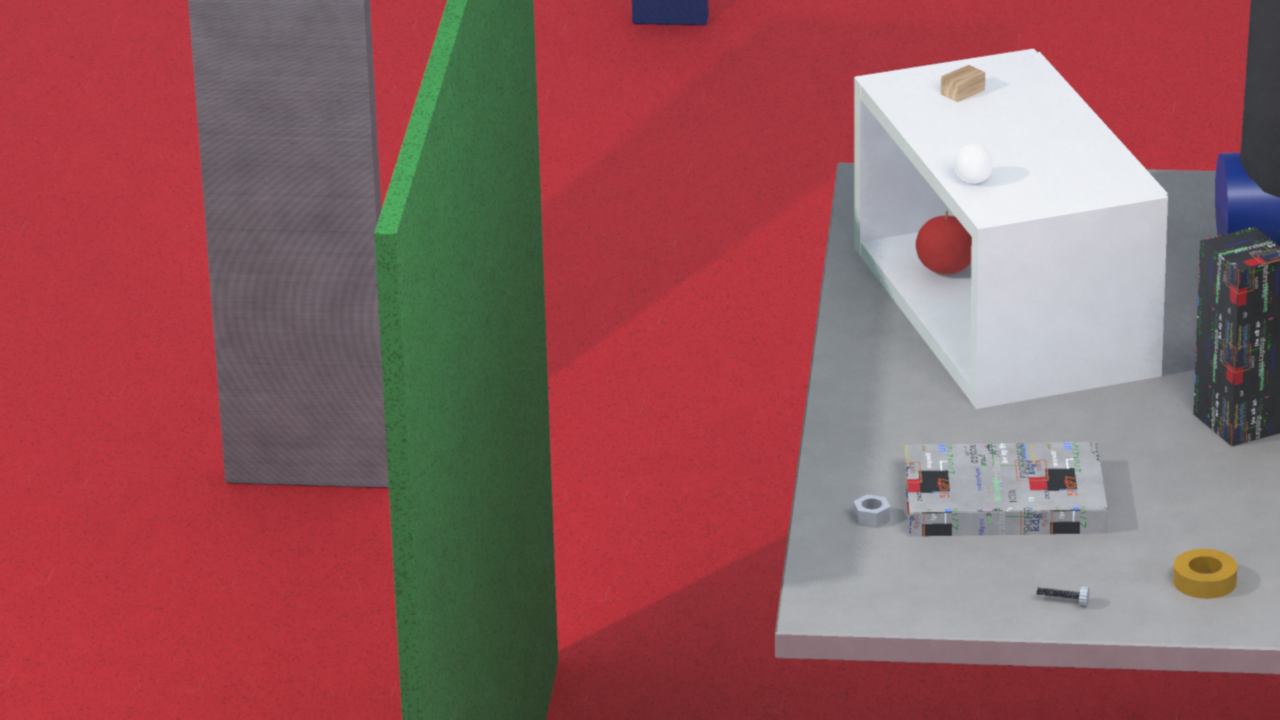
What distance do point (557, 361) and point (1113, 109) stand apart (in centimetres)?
108.4

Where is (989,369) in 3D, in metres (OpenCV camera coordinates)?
(0.354, 0.010, 4.797)

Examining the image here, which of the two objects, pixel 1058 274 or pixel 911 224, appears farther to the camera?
pixel 911 224

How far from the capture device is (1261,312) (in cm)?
467.5

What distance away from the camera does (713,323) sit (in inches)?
252.27

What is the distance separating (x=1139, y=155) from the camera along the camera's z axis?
22.369 ft

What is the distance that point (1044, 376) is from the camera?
4.822 m

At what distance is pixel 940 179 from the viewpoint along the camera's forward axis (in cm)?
481.2

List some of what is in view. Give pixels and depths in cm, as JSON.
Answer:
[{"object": "block", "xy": [962, 83], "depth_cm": 496.1}, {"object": "bolt", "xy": [1067, 594], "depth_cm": 448.0}]

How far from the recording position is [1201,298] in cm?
472.1

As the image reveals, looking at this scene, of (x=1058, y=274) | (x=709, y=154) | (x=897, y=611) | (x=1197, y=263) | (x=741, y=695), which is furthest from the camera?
(x=709, y=154)

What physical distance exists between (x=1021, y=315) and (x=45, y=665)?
1492mm

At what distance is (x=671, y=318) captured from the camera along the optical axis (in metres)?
6.423

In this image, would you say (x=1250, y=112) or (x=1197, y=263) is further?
(x=1197, y=263)

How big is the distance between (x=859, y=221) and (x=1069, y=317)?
0.371m

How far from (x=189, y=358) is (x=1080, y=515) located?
2.054 metres

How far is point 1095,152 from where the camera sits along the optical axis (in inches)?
191.24

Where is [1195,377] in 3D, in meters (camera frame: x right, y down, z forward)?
(0.560, 0.018, 4.771)
